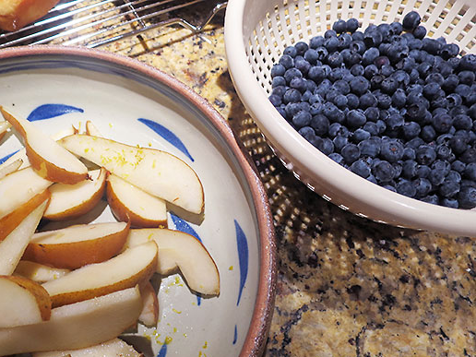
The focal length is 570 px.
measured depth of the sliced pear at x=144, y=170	34.7 cm.
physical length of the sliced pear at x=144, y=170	9.0 cm.
